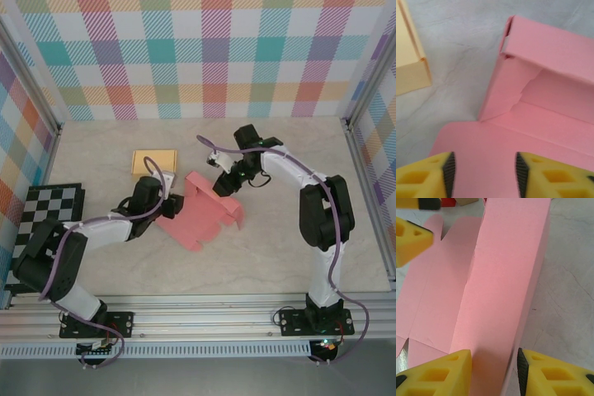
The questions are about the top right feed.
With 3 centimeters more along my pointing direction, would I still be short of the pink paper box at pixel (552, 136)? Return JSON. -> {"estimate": true}
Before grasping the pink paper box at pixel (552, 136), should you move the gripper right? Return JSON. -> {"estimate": true}
